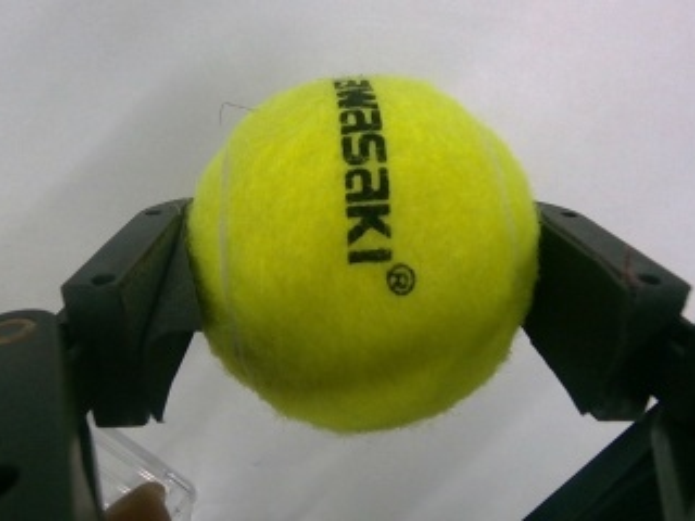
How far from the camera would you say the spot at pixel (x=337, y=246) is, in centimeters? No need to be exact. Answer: Maybe 6 centimeters.
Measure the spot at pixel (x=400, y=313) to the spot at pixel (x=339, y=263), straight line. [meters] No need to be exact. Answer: Just about 0.01 meters.
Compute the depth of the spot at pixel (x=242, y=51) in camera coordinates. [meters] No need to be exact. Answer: 0.15 meters from the camera.
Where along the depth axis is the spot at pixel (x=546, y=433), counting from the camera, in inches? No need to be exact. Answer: Roughly 8 inches from the viewpoint.
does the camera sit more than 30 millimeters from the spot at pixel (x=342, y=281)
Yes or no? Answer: Yes.
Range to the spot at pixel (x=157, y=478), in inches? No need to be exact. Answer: 7 inches, roughly.
